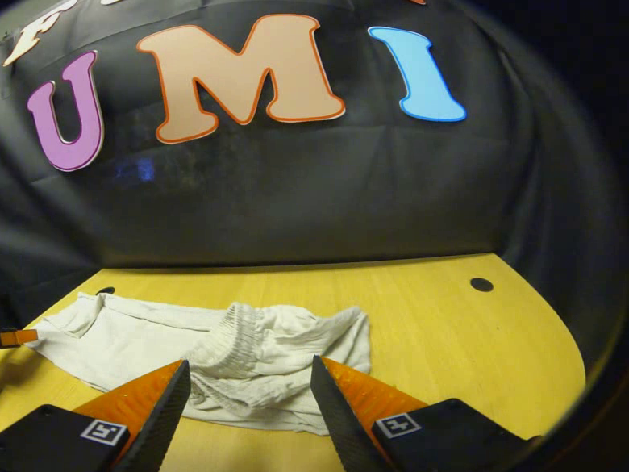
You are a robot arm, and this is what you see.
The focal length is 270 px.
**Question:** Give me the depth of point 263,282. Roughly is fine.
**Answer:** Close to 51 cm.

**Question:** Give me the depth of point 460,281. Roughly is fine.
**Answer:** Close to 48 cm.

**Question:** Give me the depth of point 89,132. Roughly is fine.
**Answer:** Close to 33 cm.

**Question:** Give me the depth of point 271,123. Roughly is fine.
**Answer:** Close to 42 cm.

**Question:** Give me the depth of point 318,212. Roughly is fine.
**Answer:** Close to 50 cm.

